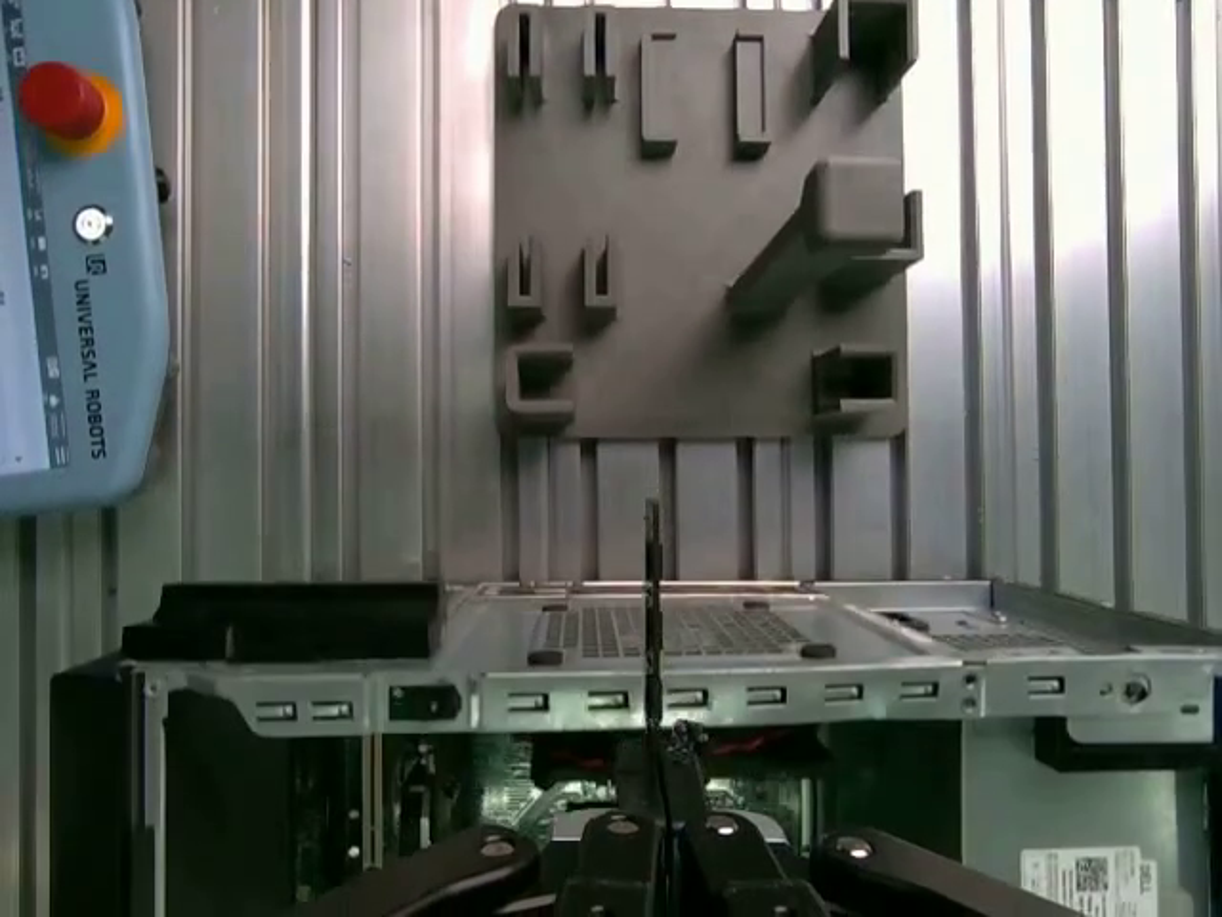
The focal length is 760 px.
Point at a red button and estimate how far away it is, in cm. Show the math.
Location: (58, 96)
Edge pixels: (46, 131), (79, 73)
Size in pixels = sqrt((79 - 46)^2 + (131 - 73)^2) = 67 px
Physical size: about 2.8 cm
Depth = focal length * physical size / size in pixels = 760 * 2.8 / 67 = 31.8 cm
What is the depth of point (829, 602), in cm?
31.4
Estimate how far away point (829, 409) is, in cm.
35.5
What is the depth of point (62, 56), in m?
0.332
